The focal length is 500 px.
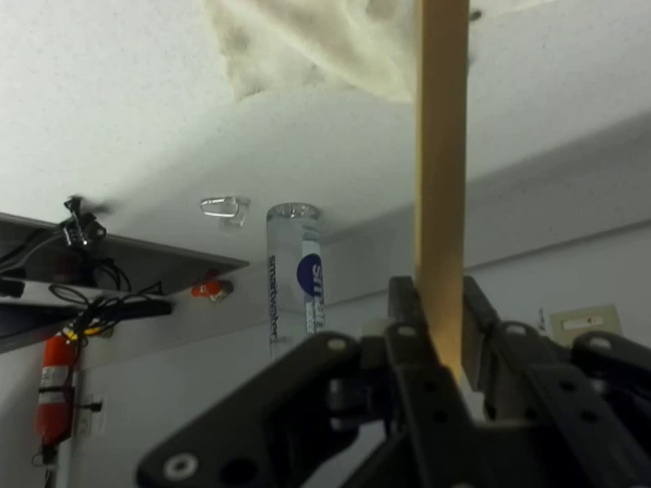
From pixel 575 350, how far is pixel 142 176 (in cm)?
56.7

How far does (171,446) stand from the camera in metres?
0.089

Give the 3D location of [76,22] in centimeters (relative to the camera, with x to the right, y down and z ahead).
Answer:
(-18.3, -16.3, 37.0)

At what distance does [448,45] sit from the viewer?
13.6cm

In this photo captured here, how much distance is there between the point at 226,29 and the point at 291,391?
34.3cm

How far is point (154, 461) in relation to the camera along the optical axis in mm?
86

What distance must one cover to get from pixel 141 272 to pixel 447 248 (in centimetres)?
92.0

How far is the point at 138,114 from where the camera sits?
0.482m

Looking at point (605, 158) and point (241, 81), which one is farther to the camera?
point (605, 158)

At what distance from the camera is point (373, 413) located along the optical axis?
0.124m

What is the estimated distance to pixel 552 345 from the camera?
12.7cm

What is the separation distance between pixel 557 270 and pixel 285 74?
0.390 meters

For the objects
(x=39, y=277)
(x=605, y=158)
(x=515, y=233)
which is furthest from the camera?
(x=39, y=277)

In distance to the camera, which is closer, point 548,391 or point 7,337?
point 548,391

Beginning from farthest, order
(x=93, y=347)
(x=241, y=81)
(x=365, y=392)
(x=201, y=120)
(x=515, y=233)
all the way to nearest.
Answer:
(x=93, y=347), (x=515, y=233), (x=201, y=120), (x=241, y=81), (x=365, y=392)

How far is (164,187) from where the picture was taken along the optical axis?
0.631m

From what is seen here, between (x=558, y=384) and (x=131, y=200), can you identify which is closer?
(x=558, y=384)

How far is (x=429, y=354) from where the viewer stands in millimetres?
116

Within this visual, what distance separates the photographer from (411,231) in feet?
2.408

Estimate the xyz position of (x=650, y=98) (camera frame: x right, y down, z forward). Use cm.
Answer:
(32.6, -14.6, 49.1)

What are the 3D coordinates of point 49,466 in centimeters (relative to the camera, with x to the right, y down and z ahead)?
(-79.8, 64.6, 145.9)

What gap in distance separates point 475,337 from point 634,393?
1.56 inches

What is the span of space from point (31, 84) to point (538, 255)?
1.840 feet
